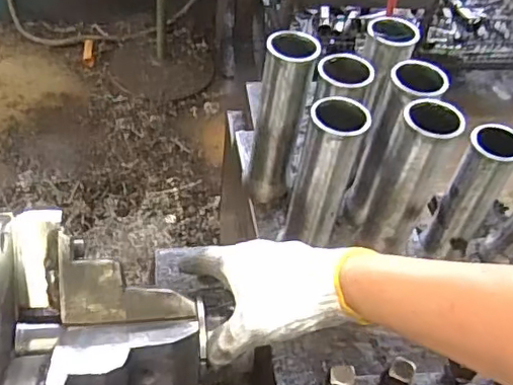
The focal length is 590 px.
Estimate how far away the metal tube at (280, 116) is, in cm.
63.2
